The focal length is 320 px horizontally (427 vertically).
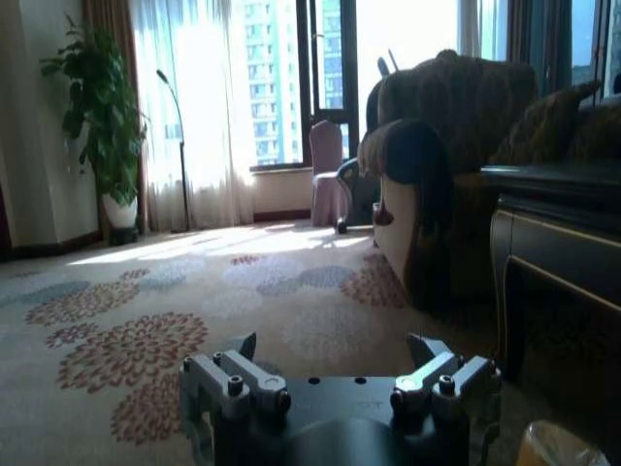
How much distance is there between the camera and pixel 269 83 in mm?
3992

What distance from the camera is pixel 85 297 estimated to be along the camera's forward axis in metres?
1.992

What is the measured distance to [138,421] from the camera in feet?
3.145

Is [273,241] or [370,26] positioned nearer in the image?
[273,241]

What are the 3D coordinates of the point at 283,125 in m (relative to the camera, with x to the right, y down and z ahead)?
(-0.394, -1.105, 4.088)

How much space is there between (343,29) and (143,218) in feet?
9.875

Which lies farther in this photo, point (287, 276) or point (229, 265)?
point (229, 265)

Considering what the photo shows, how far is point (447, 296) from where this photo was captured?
1.482 metres

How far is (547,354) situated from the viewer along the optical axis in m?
1.117

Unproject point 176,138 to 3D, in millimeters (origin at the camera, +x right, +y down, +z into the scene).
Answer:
(-1695, -931, 3859)

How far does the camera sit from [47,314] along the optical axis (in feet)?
5.818

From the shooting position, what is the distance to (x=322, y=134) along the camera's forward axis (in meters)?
3.886

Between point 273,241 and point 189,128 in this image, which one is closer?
point 273,241

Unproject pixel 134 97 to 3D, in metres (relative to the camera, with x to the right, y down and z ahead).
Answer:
(-1.982, -1.173, 3.451)

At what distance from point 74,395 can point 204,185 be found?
9.878 ft

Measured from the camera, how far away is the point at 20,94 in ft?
9.550

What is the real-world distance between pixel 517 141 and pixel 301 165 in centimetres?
273.3

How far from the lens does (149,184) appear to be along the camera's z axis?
3.877 meters

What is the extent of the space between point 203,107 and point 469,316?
3477mm

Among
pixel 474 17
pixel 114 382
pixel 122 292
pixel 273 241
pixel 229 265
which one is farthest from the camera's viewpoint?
pixel 474 17

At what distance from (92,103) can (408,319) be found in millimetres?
3285

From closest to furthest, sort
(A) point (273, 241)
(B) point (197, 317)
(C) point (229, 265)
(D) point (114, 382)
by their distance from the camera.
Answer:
(D) point (114, 382) → (B) point (197, 317) → (C) point (229, 265) → (A) point (273, 241)

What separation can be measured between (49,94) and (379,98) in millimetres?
3216
